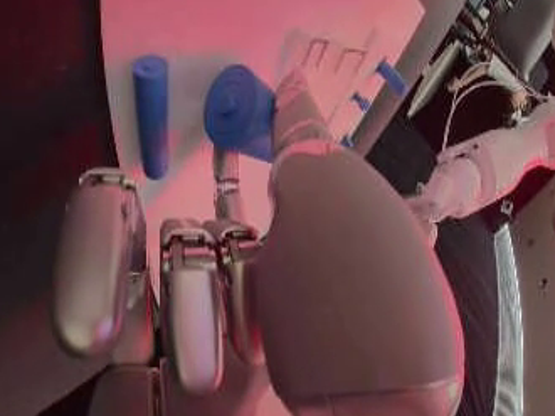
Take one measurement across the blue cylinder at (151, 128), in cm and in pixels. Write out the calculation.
Actual span ~ 4.7 cm
Edge pixels: (149, 56), (154, 179)
Apparent span = sqrt((154 - 149)**2 + (179 - 56)**2) = 123 px
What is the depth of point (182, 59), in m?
0.09
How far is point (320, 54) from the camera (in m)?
0.14
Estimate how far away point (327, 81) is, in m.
0.16
